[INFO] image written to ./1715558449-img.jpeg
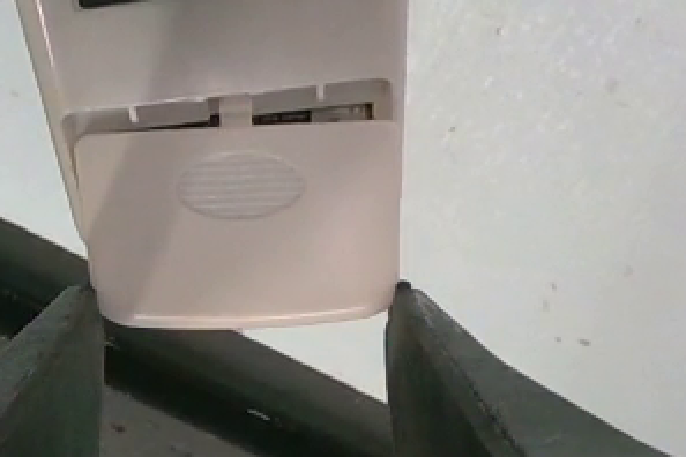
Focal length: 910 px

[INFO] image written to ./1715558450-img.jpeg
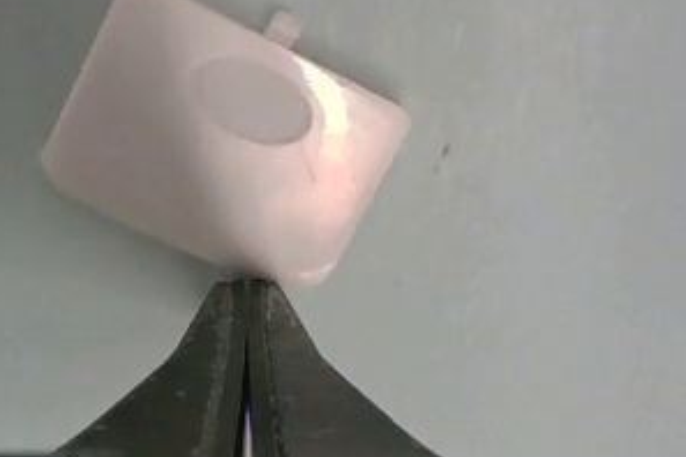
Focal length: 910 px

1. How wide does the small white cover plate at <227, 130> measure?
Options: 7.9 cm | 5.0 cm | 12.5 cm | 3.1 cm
5.0 cm
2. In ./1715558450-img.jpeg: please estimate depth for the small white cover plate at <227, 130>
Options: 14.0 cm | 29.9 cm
14.0 cm
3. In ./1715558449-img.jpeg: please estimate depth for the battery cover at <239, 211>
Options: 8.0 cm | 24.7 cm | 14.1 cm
14.1 cm
